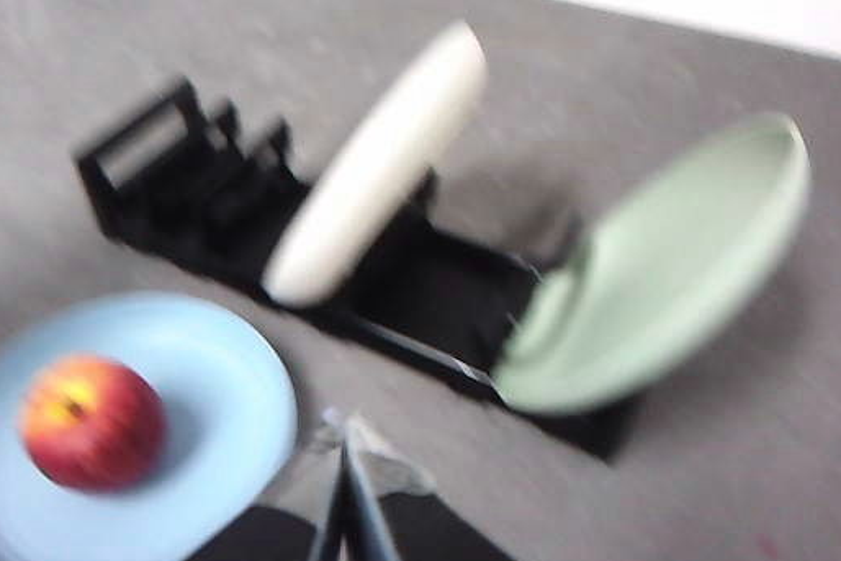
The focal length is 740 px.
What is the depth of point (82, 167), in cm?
51.8
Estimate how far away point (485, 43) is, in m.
0.731
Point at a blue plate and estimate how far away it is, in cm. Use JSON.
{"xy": [2, 517], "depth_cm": 40.6}
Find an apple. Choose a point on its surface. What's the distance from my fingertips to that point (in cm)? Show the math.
Where the fingertips would meet: at (344, 437), depth ≈ 13.4 cm
Apple: at (94, 432), depth ≈ 37.5 cm
Forward = object depth − fingertip depth = 37.5 − 13.4 = 24.1 cm
Right of the fingertips ≈ -12.7 cm
Down from the fingertips ≈ 4.4 cm
Straight-line distance = √(forward² + right² + down²) = √(24.1² + (-12.7)² + 4.4²) = 27.6 cm
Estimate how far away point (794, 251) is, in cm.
52.7
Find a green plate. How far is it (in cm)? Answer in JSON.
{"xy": [686, 249], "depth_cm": 41.1}
